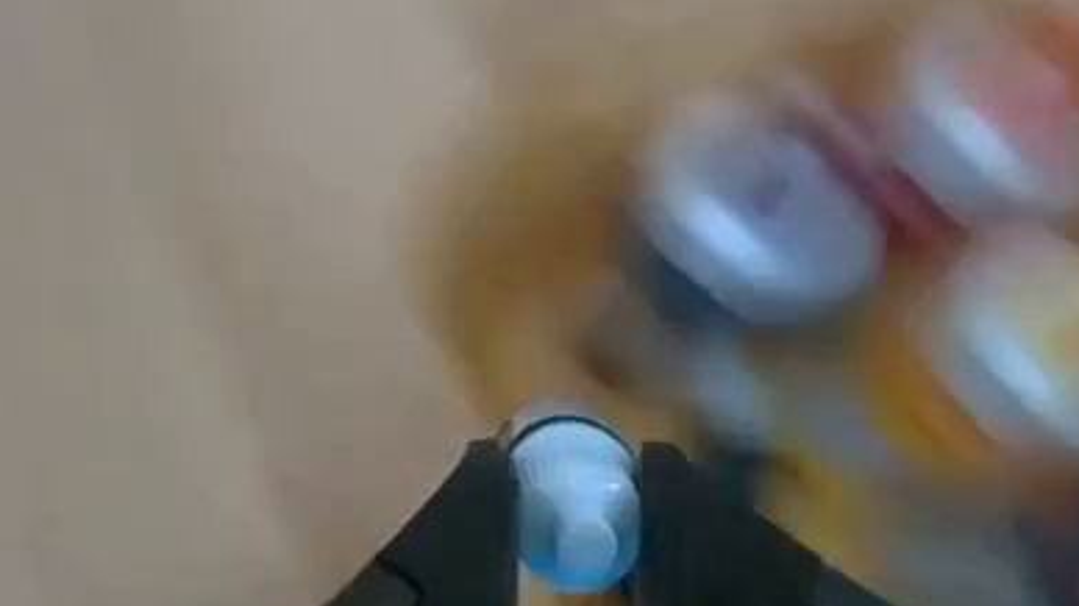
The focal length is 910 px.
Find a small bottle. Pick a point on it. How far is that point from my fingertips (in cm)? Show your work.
Where the fingertips would meet: pixel (574, 491), depth ~ 10.9 cm
Small bottle: pixel (568, 507), depth ~ 9.4 cm
Ahead = object depth - fingertip depth = 9.4 - 10.9 = -1.5 cm
Right of the fingertips ~ -0.2 cm
Down from the fingertips ~ -0.1 cm
Distance = sqrt(ahead**2 + right**2 + down**2) = sqrt((-1.5)**2 + (-0.2)**2 + (-0.1)**2) = 1.5 cm
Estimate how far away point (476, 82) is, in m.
0.253
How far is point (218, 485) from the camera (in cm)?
22.5
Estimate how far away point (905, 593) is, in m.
0.207
